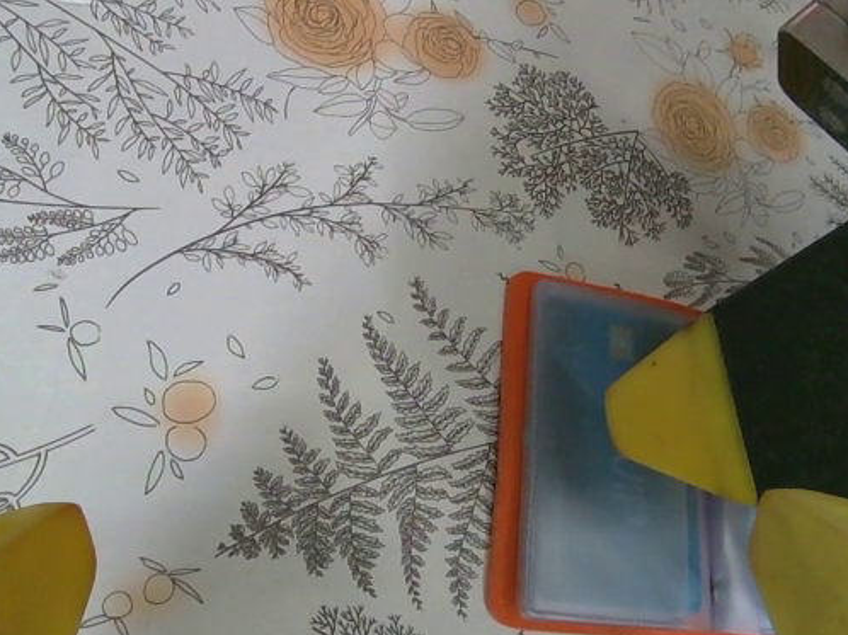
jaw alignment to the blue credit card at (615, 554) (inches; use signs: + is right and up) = [2, -3]
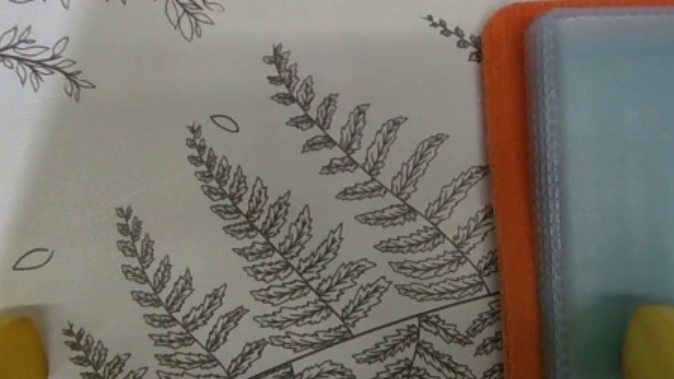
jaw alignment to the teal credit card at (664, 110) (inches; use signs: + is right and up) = [2, 1]
